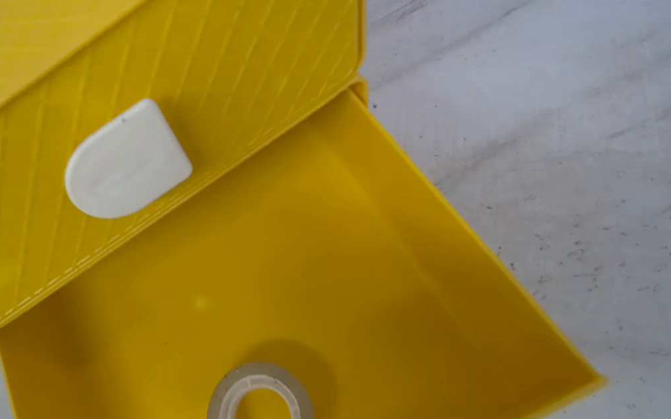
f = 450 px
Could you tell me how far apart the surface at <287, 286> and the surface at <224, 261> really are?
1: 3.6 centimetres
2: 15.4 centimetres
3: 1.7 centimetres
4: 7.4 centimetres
1
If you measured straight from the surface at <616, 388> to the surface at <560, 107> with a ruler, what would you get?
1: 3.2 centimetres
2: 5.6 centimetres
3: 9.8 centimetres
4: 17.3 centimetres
4
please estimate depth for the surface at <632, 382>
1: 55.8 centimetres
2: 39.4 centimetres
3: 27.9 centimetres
3
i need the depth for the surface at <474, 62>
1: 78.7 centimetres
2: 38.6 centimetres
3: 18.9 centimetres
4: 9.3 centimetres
2
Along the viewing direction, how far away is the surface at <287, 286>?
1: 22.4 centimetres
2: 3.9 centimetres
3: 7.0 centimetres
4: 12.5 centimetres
1
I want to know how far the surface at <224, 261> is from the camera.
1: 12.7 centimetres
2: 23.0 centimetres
2
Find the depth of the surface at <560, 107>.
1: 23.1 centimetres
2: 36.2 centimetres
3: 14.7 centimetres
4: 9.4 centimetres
2
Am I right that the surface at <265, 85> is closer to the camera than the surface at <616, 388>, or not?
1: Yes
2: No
1
